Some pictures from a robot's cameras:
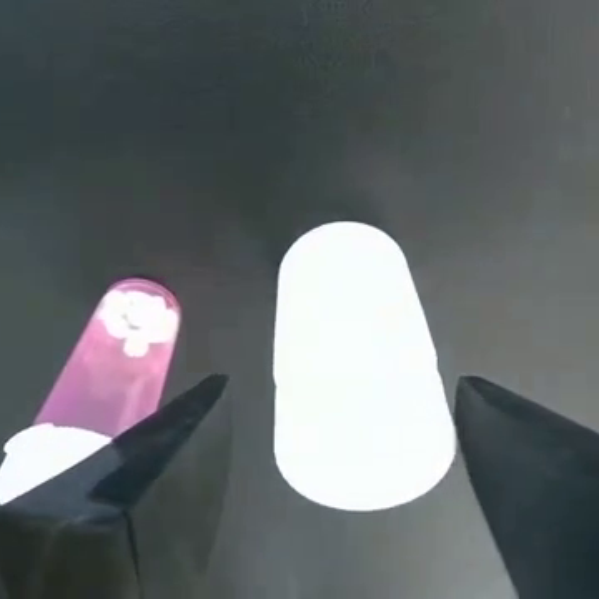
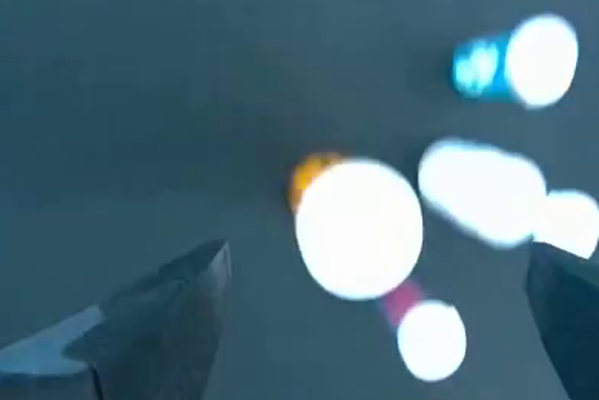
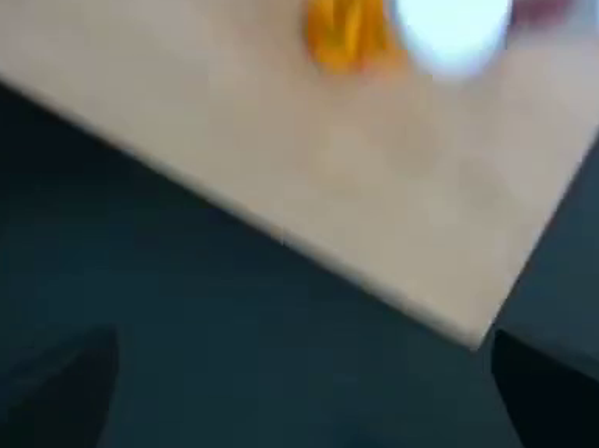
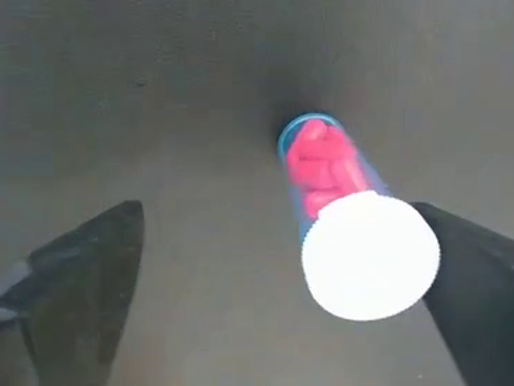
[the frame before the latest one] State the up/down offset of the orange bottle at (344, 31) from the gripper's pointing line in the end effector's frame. Up by 73 mm.
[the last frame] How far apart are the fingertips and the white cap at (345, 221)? 27 mm.
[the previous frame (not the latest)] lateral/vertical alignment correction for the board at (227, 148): Left by 25 mm, up by 27 mm.
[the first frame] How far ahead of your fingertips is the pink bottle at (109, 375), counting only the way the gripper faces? 11 mm.
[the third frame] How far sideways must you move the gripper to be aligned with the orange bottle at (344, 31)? Right by 23 mm.
